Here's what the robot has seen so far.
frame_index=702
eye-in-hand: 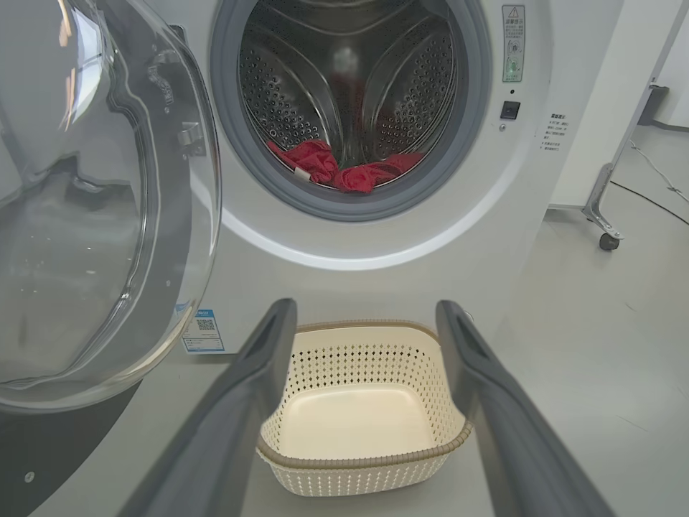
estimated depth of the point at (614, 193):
1.457 m.
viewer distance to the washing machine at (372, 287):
0.558 m.
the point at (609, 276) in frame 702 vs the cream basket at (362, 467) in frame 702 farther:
The point at (609, 276) in frame 702.
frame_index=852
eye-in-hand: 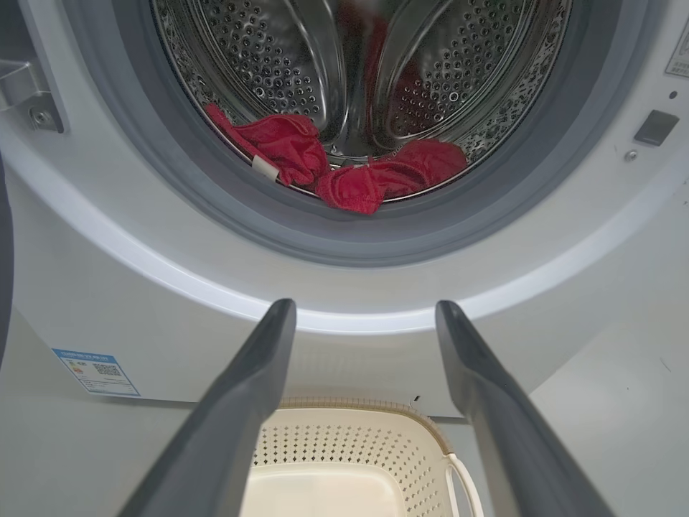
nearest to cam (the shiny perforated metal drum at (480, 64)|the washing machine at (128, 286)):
The washing machine.
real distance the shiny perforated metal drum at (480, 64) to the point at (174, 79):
0.417 m.
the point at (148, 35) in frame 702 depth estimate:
0.325 m.
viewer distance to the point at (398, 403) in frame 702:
0.586 m.
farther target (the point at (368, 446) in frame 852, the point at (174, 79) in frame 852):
The point at (368, 446) in frame 852.
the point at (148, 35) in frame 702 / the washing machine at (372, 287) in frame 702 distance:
0.404 m.
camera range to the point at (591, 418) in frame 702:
0.569 m.
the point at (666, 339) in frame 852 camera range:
0.729 m.
